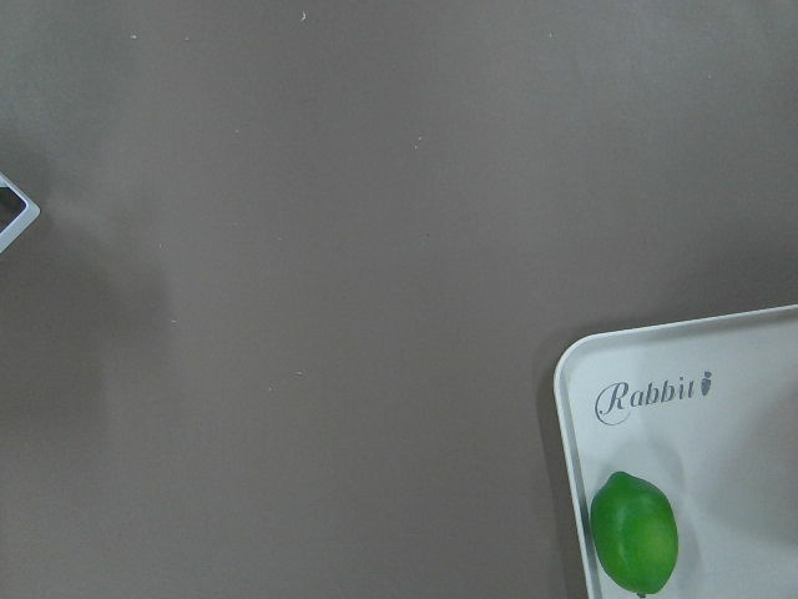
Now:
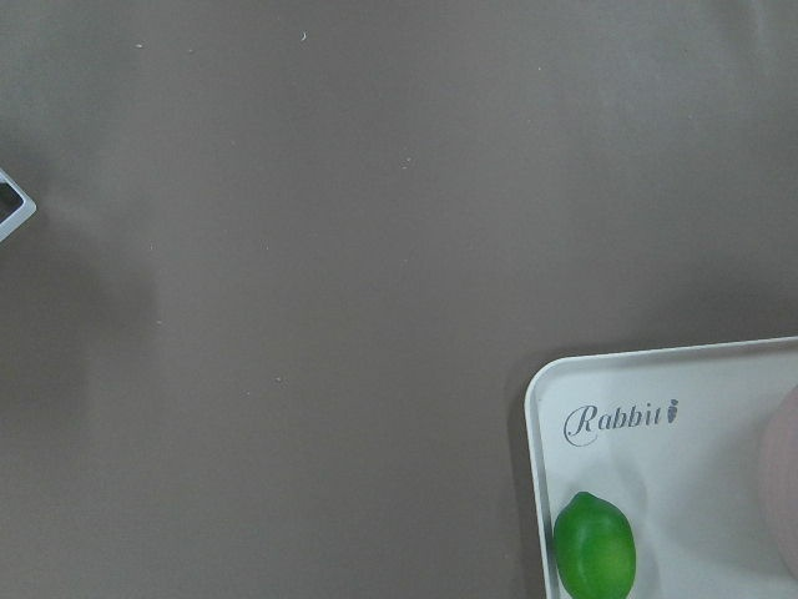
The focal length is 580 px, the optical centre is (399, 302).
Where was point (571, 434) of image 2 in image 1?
[603, 413]
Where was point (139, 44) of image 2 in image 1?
[133, 35]
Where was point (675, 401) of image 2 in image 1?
[708, 373]
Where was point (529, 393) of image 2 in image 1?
[558, 373]
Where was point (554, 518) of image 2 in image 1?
[589, 500]
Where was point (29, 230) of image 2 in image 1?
[34, 234]
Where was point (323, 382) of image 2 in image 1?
[345, 373]
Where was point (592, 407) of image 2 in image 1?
[623, 384]
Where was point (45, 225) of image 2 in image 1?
[49, 228]
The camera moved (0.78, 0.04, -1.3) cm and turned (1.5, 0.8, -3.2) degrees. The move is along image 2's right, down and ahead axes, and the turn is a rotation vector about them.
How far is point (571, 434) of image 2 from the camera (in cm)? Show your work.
Same point in image 1: (603, 413)
Lens distortion: small
Corrected for the turn = (603, 413) rotated by (-1.5, -0.8, 3.2) degrees = (588, 439)
Parallax in x = 588 − 571 = 17 px
Pixels from centre = 588 − 399 = 189 px
Depth = (focal length × move right − pixels from centre × move ahead) ÷ parallax = (580 × 0.78 − 189 × (-1.3)) ÷ 17 = (452.4 − (-245.7)) ÷ 17 = 698.1 ÷ 17 = 41.1 cm
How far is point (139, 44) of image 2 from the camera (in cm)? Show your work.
Same point in image 1: (133, 35)
Lens distortion: small
Corrected for the turn = (133, 35) rotated by (-1.5, -0.8, 3.2) degrees = (141, 37)
Parallax in y = 37 − 44 = -7 px, too small to triangulate
Depth by eye ≈ 42.0 cm
